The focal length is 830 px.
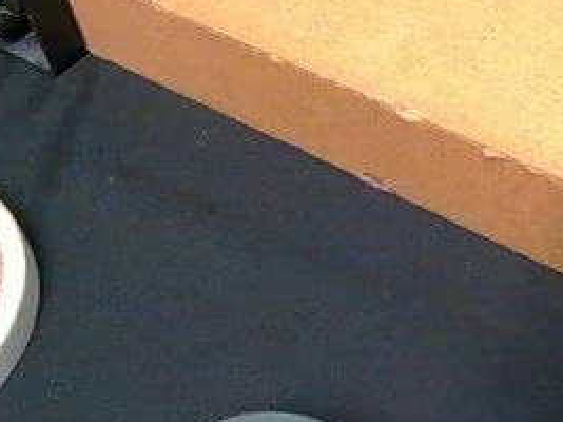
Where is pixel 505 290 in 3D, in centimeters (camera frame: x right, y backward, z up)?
(6.2, -22.3, -2.2)

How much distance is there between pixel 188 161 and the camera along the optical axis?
26.4 cm

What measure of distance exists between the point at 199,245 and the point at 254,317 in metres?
0.030

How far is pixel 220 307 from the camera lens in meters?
0.231

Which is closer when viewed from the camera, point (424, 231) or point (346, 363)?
point (346, 363)

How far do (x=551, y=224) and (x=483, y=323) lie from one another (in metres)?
0.032

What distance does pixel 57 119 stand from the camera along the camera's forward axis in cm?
28.2

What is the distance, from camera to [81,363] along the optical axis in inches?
8.91

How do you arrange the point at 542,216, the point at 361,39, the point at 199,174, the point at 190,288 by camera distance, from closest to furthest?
the point at 542,216
the point at 190,288
the point at 199,174
the point at 361,39

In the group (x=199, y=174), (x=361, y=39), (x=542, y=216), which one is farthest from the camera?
(x=361, y=39)

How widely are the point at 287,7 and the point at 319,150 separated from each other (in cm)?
7.2

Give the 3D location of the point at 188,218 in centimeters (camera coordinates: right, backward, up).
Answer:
(-2.7, -25.1, -0.2)

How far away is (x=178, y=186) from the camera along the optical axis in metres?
0.259

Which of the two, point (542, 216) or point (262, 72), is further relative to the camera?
point (262, 72)

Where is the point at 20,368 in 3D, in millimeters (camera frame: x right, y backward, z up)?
(-68, -228, -42)

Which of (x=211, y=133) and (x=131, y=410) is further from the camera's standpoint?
(x=211, y=133)

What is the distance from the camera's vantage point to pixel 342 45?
28.7 centimetres

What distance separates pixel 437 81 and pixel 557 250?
0.080m

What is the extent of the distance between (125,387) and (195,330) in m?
0.023

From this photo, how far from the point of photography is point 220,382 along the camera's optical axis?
0.714 ft

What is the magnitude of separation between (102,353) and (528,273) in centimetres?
11.8

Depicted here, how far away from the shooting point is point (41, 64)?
0.294m

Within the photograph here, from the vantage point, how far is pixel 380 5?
0.974 ft
